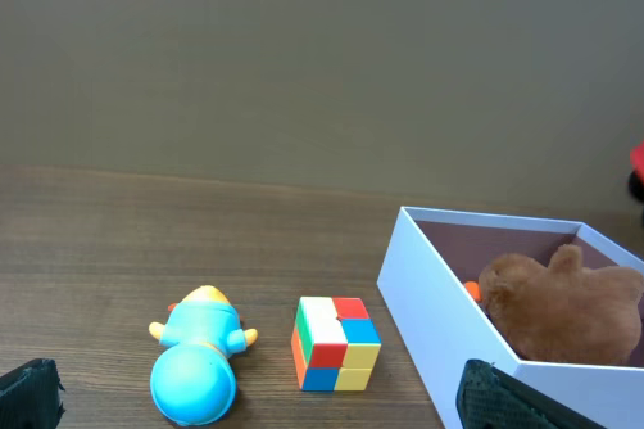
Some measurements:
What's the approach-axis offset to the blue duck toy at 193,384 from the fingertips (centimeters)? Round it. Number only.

11

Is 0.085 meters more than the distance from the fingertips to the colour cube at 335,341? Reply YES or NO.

NO.

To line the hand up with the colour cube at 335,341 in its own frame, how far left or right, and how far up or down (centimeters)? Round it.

right by 5 / down by 12

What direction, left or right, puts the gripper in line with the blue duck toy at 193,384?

left

